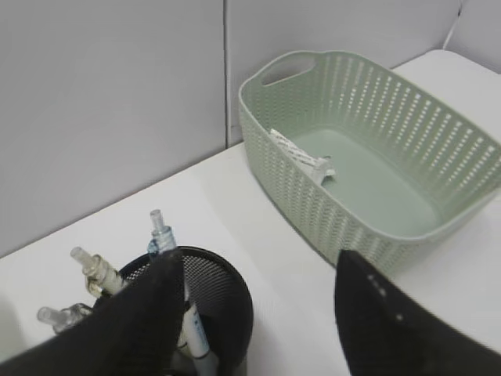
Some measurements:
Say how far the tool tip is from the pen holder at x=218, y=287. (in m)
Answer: From the end effector fingertips to the pen holder it is 0.123 meters.
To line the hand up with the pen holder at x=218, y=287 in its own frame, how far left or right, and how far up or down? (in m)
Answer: To center the pen holder at x=218, y=287 on the tool axis, the gripper moves 0.023 meters left and 0.076 meters down.
